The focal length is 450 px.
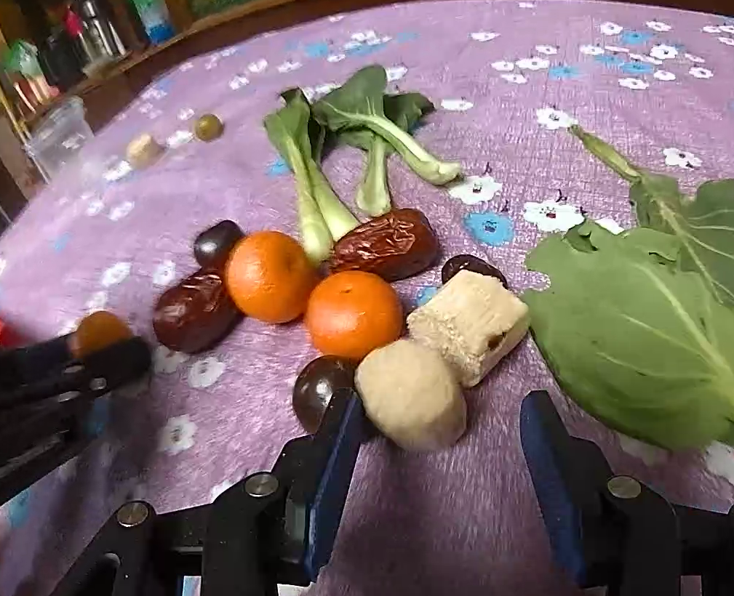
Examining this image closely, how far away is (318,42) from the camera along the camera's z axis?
1.512 ft

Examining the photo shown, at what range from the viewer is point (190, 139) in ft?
1.219

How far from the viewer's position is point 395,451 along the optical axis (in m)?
0.138

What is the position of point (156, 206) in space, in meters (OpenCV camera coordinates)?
(-0.159, -0.066, 0.302)

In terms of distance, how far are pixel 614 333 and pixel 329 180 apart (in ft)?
0.563

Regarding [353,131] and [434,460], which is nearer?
[434,460]

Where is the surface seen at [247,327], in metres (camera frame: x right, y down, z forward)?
(-0.053, 0.013, 0.191)

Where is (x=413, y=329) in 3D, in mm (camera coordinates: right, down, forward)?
(15, 10, 145)

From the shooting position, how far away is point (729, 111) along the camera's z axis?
0.202m

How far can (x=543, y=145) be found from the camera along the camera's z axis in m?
0.223

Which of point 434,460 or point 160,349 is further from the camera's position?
point 160,349

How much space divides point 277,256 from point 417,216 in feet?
0.186

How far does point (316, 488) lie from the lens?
0.081m

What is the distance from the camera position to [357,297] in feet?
0.493

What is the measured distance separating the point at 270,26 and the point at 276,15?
0.142ft

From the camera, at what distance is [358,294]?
15.1 centimetres

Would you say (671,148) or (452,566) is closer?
(452,566)

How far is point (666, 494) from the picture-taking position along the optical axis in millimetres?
100

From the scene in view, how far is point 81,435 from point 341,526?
0.092 metres

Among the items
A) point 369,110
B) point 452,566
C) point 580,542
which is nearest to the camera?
point 580,542

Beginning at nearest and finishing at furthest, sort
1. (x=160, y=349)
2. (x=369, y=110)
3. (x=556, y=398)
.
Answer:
(x=556, y=398) < (x=160, y=349) < (x=369, y=110)

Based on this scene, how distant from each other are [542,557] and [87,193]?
1.528 ft

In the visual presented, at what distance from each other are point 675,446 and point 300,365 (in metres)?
0.135
